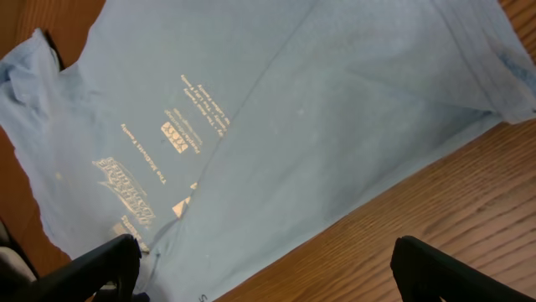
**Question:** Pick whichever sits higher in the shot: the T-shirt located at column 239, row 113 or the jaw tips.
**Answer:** The T-shirt located at column 239, row 113 is higher in the shot.

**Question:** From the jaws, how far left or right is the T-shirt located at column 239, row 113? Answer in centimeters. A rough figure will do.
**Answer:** Close to 3 cm to the left.

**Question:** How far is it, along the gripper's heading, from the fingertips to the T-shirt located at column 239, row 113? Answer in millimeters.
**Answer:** Looks like 206 mm.

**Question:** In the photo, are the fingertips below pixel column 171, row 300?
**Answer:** No.

